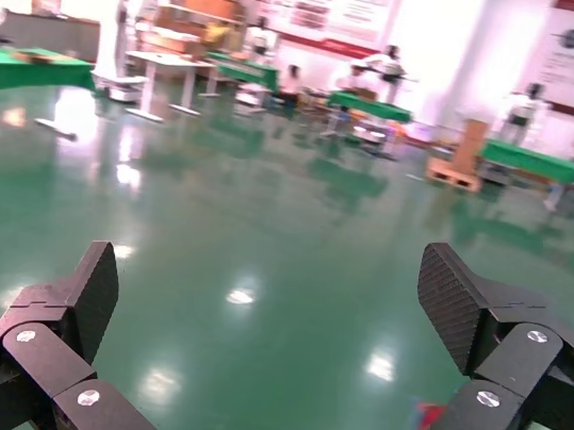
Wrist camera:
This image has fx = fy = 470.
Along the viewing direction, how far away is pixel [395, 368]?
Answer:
2.22 m
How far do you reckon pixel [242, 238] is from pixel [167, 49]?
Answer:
4.05 m
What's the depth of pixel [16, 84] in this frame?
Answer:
3.12 m
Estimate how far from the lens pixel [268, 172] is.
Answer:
4.11 m
